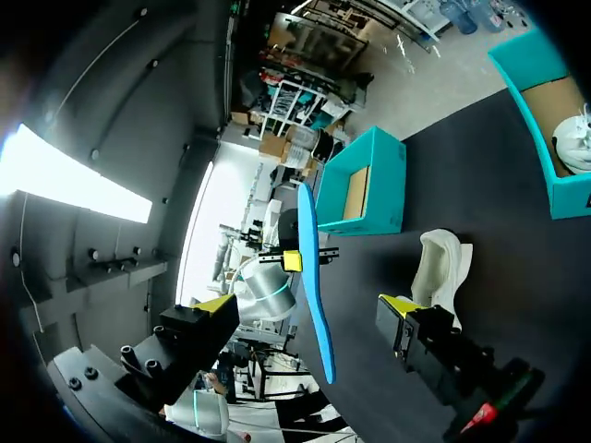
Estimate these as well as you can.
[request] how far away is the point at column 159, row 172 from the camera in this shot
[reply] about 3.14 metres
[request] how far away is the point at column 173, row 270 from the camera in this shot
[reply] about 3.98 metres
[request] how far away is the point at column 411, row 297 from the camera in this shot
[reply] about 0.41 metres
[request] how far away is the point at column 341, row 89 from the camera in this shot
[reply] about 2.50 metres
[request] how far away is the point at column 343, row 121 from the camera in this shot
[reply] about 3.35 metres
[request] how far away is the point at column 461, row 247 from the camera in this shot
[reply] about 0.29 metres
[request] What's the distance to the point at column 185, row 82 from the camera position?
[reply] about 2.43 metres
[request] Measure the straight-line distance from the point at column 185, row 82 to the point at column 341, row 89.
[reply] about 3.03 metres
